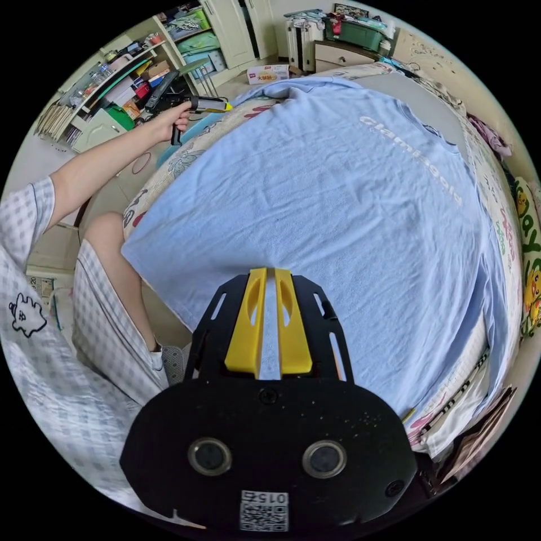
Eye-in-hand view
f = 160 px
Prompt: How much distance lies between the light blue long sleeve seen at (x=315, y=197) and pixel (x=256, y=216), point to point (centimetres)?
Response: Roughly 9.0 cm

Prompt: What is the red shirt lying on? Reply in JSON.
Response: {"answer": "a bed", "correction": "the shirt is light blue, not red"}

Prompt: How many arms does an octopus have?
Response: An octopus has eight arms.

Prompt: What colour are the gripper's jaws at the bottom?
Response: The jaws are yellow.

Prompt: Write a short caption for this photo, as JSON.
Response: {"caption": "A shirt spread out on a bed in a cluttered room, seen past a gripper"}

Prompt: what is distance of the light blue long sleeve seen at (x=315, y=197) to the camera
Report lengths in centimetres.
Response: Roughly 21.0 cm

